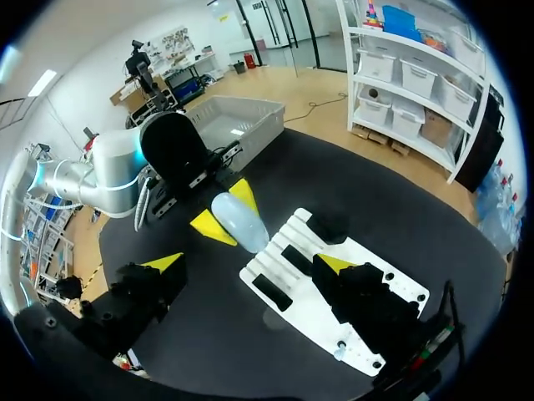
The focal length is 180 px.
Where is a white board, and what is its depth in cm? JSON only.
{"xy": [309, 317], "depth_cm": 19.7}
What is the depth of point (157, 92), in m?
1.598
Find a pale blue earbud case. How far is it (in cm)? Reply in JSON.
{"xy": [240, 224], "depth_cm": 12.3}
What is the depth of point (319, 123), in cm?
161.6
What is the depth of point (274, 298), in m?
0.212
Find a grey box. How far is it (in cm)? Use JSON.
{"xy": [229, 125], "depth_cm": 55.0}
